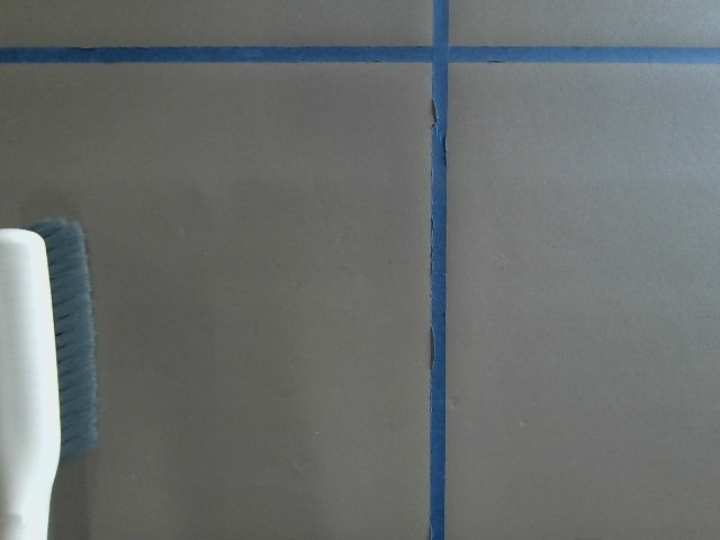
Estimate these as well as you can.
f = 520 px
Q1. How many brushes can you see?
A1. You can see one brush.

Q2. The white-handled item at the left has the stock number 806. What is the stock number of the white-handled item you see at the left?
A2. Stock number 806

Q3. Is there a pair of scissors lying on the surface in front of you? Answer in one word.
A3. No

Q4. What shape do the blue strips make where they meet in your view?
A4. They form a cross shape.

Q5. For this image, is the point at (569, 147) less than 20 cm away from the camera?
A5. no

